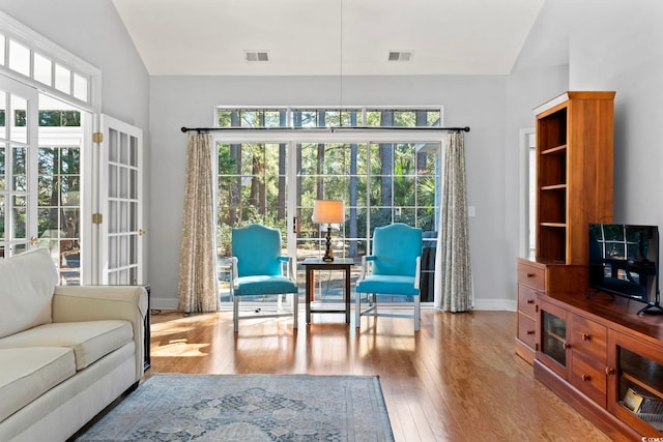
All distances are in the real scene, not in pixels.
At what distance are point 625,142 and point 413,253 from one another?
230 cm

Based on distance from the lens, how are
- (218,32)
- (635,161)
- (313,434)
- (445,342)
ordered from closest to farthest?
(313,434) → (635,161) → (445,342) → (218,32)

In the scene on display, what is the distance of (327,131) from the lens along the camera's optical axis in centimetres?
593

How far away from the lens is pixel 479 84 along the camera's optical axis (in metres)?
6.00

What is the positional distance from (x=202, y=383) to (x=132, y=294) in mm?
734

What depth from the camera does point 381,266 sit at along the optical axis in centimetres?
547

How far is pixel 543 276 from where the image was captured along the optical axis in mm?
3646

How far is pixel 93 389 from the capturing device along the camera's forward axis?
2607mm

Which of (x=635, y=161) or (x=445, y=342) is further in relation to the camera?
(x=445, y=342)

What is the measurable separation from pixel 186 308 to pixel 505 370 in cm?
355

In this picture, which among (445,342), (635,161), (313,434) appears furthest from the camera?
(445,342)

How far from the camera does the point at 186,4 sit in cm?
516

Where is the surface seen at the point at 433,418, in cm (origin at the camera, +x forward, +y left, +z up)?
(275, -55, -106)

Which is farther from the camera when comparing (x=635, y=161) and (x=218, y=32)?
(x=218, y=32)

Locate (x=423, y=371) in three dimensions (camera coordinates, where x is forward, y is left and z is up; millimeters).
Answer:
(3635, -647, -1060)

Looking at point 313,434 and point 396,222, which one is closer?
point 313,434

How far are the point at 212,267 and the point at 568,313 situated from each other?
3892 mm

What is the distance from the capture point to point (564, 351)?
3.16 meters

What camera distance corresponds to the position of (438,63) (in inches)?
230

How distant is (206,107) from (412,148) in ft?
8.10

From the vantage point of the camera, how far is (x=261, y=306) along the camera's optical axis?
5984 millimetres

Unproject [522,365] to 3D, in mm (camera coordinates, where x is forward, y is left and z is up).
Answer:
(3773, -1400, -1063)

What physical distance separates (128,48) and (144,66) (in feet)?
1.40
